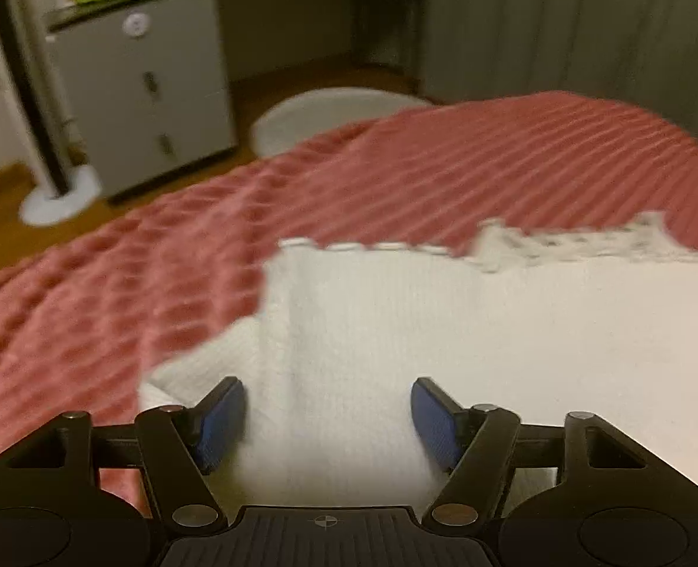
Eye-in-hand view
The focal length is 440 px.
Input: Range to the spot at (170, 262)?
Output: 218 millimetres
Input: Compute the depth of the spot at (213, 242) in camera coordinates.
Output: 226 millimetres
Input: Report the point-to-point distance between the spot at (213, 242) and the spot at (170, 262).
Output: 26 millimetres
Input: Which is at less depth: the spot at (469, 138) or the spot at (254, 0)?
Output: the spot at (469, 138)
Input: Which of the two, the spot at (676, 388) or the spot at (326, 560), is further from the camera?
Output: the spot at (676, 388)
